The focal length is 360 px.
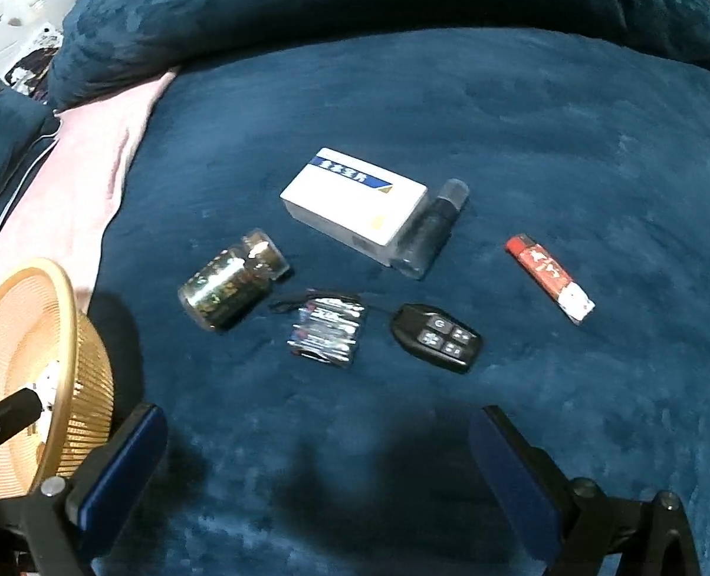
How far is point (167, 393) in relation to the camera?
0.271 metres

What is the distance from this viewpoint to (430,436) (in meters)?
0.219

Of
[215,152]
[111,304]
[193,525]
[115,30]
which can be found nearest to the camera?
[193,525]

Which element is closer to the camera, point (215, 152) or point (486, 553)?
point (486, 553)

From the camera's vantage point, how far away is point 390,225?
0.867ft

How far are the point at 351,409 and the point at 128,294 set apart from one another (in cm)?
26.9

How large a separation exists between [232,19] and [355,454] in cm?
61.7

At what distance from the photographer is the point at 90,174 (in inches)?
19.07

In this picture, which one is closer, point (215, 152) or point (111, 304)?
point (111, 304)

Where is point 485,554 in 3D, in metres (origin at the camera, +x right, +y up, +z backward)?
(0.089, -0.164, -0.172)

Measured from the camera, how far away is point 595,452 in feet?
0.603

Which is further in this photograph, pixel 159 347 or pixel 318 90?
pixel 318 90

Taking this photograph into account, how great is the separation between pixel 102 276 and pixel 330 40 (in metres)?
0.485

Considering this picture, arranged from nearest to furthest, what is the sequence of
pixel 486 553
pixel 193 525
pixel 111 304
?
1. pixel 486 553
2. pixel 193 525
3. pixel 111 304

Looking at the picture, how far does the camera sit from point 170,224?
365 mm

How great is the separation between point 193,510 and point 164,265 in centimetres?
24.2

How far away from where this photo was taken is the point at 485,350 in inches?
9.30

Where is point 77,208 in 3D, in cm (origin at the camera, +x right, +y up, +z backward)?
(-43.5, 13.7, -44.4)

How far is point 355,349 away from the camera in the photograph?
255 mm

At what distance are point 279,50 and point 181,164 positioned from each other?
0.915ft

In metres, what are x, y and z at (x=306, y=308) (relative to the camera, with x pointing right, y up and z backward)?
(-0.036, -0.015, -0.267)

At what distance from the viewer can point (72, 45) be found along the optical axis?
0.493 meters

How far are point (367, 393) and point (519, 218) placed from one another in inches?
7.37
